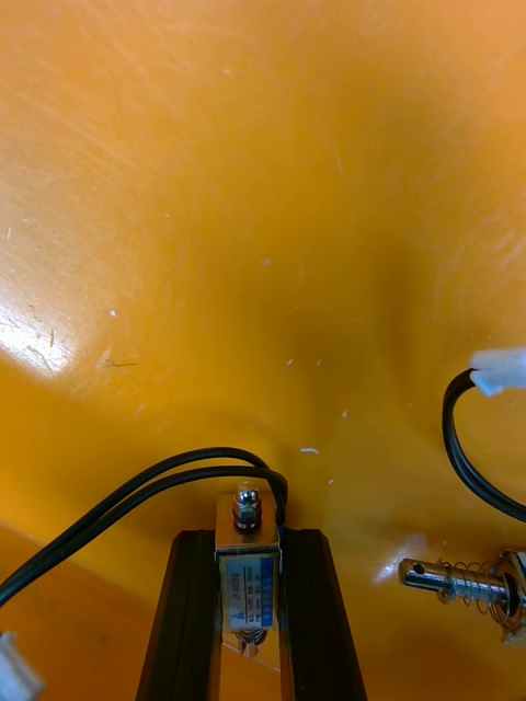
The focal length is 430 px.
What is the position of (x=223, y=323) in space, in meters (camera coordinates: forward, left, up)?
(0.078, 0.005, 0.003)

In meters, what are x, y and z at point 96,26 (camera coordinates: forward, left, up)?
(0.057, 0.021, 0.042)

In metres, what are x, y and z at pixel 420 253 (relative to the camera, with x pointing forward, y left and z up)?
(0.069, -0.027, 0.014)

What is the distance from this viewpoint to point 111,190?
0.068 metres

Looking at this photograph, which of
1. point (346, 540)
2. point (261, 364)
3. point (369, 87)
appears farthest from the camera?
point (346, 540)

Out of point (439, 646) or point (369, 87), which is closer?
point (369, 87)

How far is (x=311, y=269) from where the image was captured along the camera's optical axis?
0.235ft

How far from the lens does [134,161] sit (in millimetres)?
65

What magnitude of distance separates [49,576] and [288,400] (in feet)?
0.281

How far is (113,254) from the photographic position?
73 mm

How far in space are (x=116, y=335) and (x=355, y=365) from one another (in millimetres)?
45

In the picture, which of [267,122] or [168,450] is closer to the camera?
[267,122]

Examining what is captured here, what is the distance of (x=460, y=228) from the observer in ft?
0.217

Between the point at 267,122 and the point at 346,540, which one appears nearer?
the point at 267,122

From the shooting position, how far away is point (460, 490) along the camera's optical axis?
3.66 inches

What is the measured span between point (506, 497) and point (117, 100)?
3.93 inches

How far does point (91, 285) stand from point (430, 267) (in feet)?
0.190

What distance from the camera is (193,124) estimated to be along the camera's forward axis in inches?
2.45

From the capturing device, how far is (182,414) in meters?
0.089

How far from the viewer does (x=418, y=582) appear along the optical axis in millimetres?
94

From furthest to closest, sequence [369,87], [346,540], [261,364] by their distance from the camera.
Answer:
[346,540], [261,364], [369,87]

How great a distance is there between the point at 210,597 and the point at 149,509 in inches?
1.20

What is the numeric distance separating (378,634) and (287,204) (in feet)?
0.407
